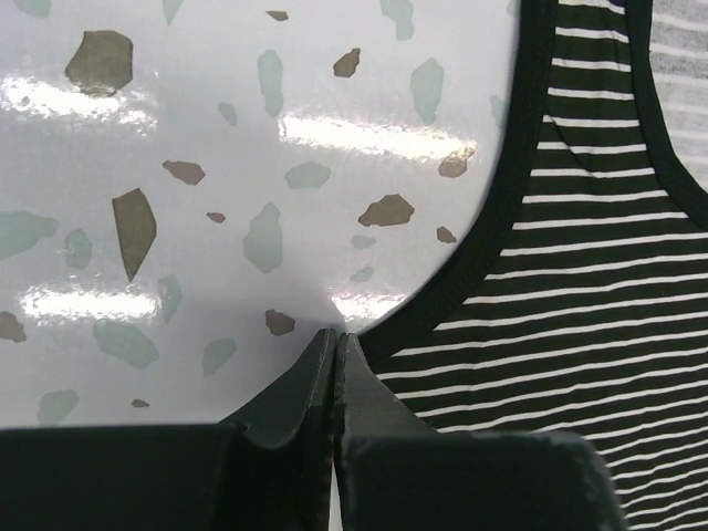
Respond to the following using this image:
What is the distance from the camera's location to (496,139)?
0.489 ft

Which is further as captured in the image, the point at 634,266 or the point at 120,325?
the point at 634,266

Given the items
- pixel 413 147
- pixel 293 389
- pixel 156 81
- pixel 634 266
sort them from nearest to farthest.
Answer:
pixel 293 389
pixel 156 81
pixel 413 147
pixel 634 266

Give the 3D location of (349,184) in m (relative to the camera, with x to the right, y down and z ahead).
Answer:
(-0.004, -0.027, 0.139)

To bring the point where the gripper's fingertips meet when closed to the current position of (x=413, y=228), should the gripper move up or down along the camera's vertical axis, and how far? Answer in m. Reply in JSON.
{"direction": "up", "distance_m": 0.038}

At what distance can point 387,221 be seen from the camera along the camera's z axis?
5.76 inches

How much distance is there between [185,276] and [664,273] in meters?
0.192

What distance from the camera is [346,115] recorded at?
0.438ft

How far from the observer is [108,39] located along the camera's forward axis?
0.112m

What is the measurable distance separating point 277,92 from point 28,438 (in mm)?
114

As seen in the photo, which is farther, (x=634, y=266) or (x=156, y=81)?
(x=634, y=266)

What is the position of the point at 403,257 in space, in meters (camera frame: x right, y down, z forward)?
(0.015, -0.004, 0.151)

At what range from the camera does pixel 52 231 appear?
0.120 m

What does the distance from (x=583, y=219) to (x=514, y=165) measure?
0.038 meters

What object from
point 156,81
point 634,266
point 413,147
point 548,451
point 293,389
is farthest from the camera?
point 634,266

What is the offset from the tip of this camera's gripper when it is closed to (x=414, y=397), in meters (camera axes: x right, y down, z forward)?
(0.029, 0.025, 0.017)

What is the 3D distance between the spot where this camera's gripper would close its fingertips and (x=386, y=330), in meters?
0.019

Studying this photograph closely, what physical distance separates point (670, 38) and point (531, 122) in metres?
0.065

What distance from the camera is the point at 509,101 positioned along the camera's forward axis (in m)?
0.147

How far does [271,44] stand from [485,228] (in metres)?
0.092

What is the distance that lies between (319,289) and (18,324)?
0.089 m

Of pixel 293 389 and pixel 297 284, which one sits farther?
pixel 297 284

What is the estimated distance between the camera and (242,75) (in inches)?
4.83

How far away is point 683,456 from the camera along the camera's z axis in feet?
0.730

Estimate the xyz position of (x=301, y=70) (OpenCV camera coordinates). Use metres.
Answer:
(-0.018, -0.059, 0.126)

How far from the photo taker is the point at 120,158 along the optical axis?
120 millimetres

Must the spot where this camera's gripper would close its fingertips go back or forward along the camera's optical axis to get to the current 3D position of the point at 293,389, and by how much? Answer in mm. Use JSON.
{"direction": "back", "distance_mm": 56}
